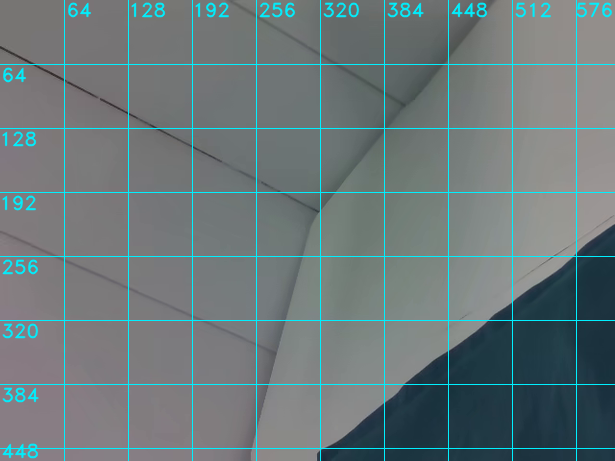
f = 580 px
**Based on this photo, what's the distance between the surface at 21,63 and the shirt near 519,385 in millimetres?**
Approx. 1206 mm.

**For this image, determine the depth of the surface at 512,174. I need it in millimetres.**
Approx. 617 mm.

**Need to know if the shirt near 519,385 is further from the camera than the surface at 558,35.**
No.

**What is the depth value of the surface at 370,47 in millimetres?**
Approx. 1029 mm.

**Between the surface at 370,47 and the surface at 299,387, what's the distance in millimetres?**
Approx. 595 mm.

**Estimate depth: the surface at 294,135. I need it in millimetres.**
Approx. 1223 mm.

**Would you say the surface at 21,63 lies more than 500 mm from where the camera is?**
Yes.

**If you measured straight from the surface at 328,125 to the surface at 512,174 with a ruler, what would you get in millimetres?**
Approx. 614 mm.

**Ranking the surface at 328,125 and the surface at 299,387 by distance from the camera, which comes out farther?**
The surface at 328,125.

